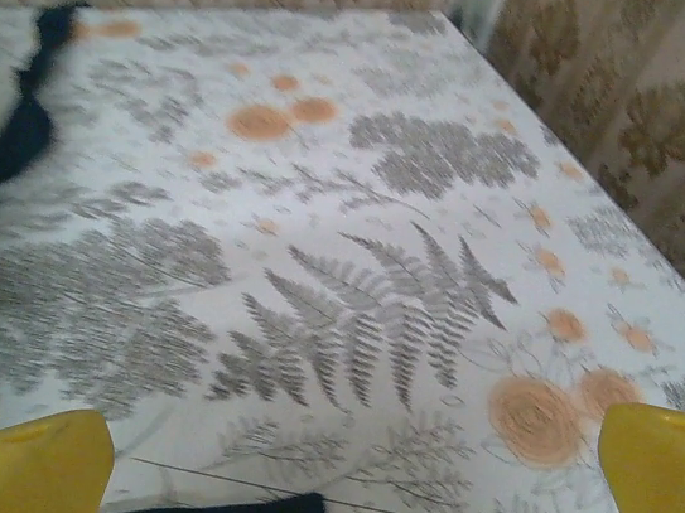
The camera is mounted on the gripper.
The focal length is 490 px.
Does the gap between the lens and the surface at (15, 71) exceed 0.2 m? Yep.
